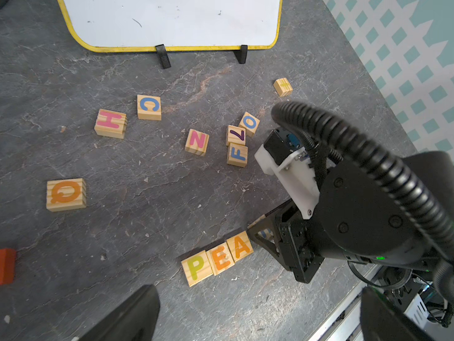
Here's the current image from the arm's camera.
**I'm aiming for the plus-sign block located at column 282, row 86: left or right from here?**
right

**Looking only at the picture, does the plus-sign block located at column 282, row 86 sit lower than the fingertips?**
no

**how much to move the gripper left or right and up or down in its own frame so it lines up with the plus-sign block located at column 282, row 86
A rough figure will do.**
5 centimetres right / 6 centimetres up

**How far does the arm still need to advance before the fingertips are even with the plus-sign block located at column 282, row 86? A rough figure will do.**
around 40 centimetres

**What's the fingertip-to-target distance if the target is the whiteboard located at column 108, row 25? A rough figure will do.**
around 36 centimetres

